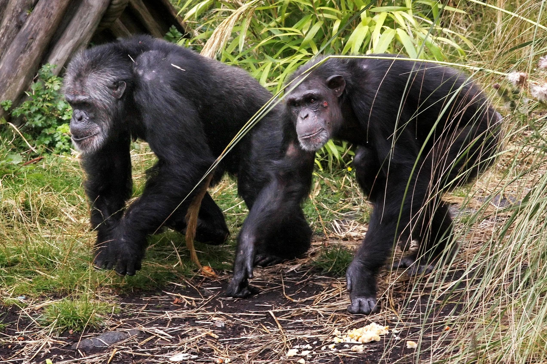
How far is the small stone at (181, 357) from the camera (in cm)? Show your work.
Edge pixels: (169, 360), (197, 355)
Real size ≈ 16.6 cm
Size in the image = √((197 - 169)² + (360 - 355)²) = 28 px
Focal length ≈ 1250 px
Distance = focal length · real size / size in the image = 1250 · 16.6 / 28 = 741.1 cm
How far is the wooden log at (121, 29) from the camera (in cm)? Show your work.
Edge pixels: (116, 19), (129, 35)
Real size ≈ 25.7 cm
Size in the image = √((129 - 116)² + (35 - 19)²) = 21 px
Distance = focal length · real size / size in the image = 1250 · 25.7 / 21 = 1529.8 cm
